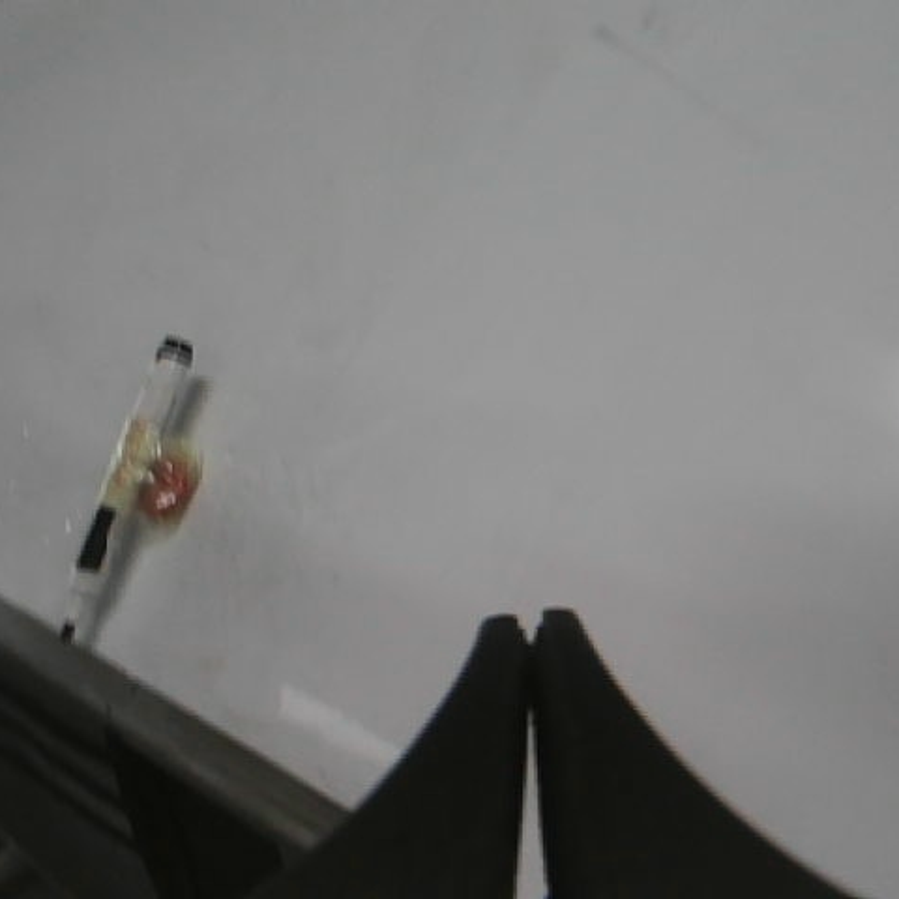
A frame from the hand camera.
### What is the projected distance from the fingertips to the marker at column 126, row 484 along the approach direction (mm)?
Approximately 270 millimetres.

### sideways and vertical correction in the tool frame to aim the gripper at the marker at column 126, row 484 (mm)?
174 millimetres to the left, 92 millimetres down.

